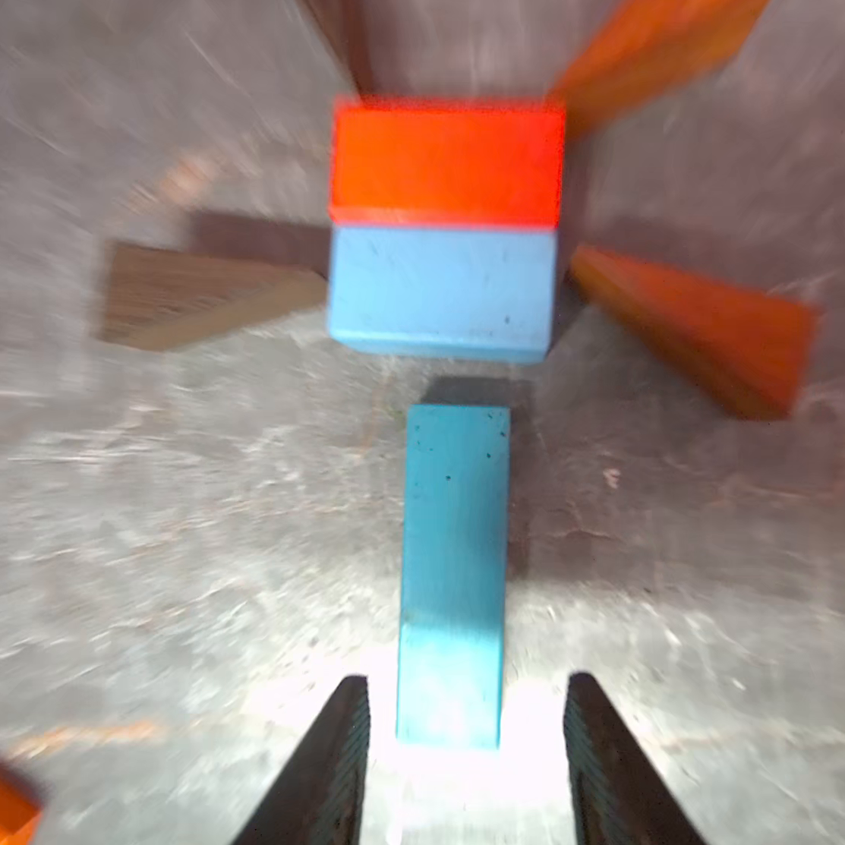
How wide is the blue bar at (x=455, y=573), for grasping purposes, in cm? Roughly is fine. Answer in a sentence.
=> For the blue bar at (x=455, y=573), the width is 3 cm.
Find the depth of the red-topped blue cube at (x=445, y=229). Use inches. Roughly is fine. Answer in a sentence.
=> The range from the camera to the red-topped blue cube at (x=445, y=229) is 5 in.
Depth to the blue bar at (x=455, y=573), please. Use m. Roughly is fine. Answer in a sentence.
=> From where the picture was taken, the blue bar at (x=455, y=573) is about 0.14 m away.
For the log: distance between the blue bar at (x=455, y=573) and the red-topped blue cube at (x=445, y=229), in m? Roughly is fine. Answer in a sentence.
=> The vector from the blue bar at (x=455, y=573) to the red-topped blue cube at (x=445, y=229) has a length of 0.09 m.
